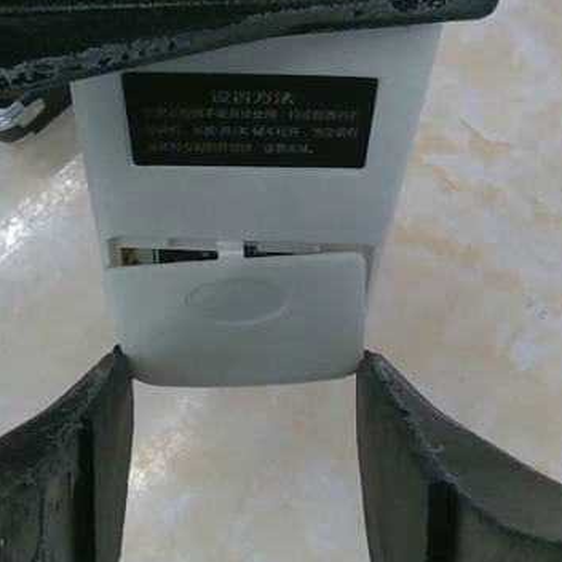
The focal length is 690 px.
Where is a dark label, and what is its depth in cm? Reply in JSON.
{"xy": [213, 120], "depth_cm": 10.2}
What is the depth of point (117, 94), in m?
0.101
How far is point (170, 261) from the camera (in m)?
0.126
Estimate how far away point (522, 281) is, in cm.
32.2
